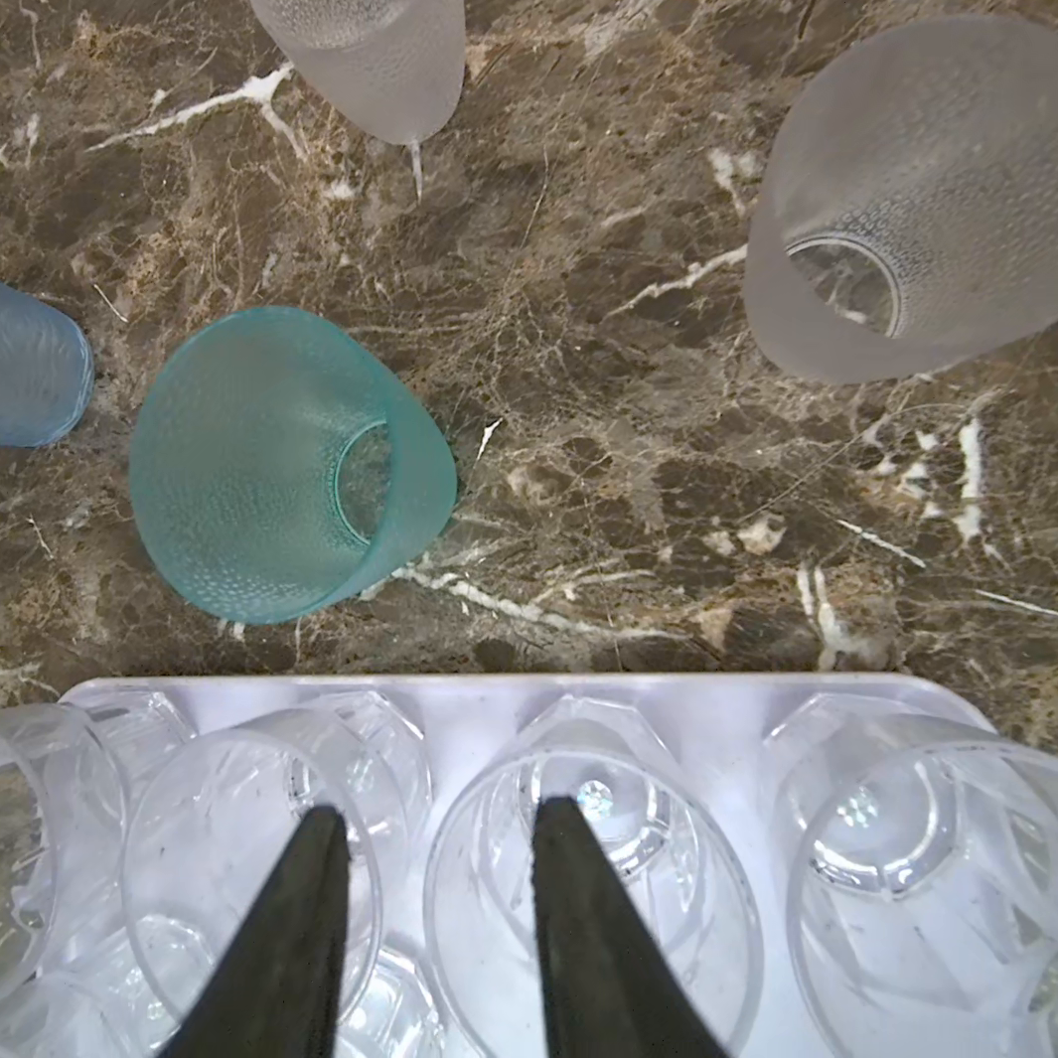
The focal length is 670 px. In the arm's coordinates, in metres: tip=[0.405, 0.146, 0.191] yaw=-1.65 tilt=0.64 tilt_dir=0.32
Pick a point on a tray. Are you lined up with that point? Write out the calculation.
Tray: at (710, 712)
Spot straight below the gripper: (559, 648)
Offset right in the picture ~ 0.055 m
Offset up in the picture ~ -0.019 m
Picture right, in the arm's axes = (cos(yaw), sin(yaw)) = (cos(-1.65), sin(-1.65)) = (-0.079, -0.997)
Picture up, in the arm's axes = (-sin(yaw), cos(yaw)) = (0.997, -0.079)
Move = offset right * picture right + offset up * picture up = 0.055 * (-0.079, -0.997) + (-0.019) * (0.997, -0.079) = (-0.023, -0.053) m
New position = tip + move = (0.405, 0.146) + (-0.023, -0.053) = (0.382, 0.093) m
Distance to move = sqrt((-0.023)**2 + (-0.053)**2) = 0.058 m
Lined up (within 0.02 m)? 0.058 >= 0.02, so no
